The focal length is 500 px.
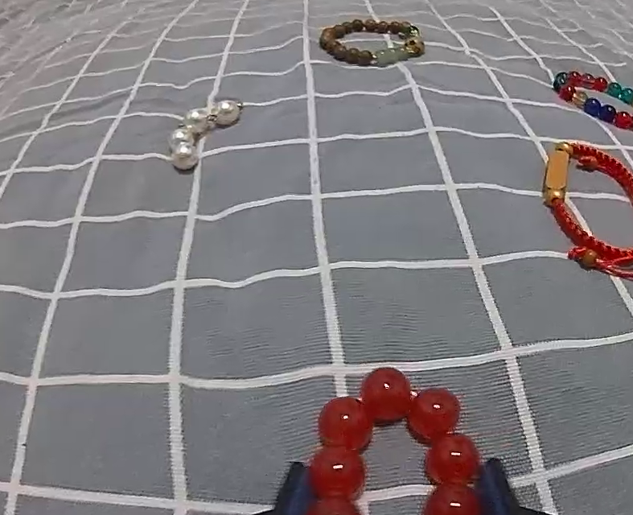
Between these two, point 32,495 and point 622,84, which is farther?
point 622,84

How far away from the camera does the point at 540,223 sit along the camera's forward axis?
16.8 centimetres

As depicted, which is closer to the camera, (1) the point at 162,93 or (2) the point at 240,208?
(2) the point at 240,208

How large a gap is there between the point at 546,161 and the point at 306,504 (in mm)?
172

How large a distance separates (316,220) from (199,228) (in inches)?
1.68

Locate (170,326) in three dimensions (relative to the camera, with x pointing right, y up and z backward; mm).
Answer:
(-45, -20, -147)

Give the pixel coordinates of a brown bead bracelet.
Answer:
(371, 43)

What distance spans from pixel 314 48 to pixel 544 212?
171mm

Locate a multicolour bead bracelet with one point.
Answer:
(609, 100)

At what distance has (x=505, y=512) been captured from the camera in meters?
0.081

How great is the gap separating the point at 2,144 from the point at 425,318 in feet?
0.797

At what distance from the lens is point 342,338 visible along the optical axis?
14.0 centimetres

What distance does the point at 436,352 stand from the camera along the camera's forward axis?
134 millimetres

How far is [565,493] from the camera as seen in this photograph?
100mm

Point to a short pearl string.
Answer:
(184, 157)

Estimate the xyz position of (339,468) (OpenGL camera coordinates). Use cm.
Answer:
(0.4, -4.8, -10.5)

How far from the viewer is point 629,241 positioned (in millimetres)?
164

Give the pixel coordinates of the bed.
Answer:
[117,315]

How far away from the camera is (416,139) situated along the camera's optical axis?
0.669 ft

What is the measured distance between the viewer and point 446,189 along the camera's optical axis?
0.597 ft

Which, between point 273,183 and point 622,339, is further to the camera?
point 273,183
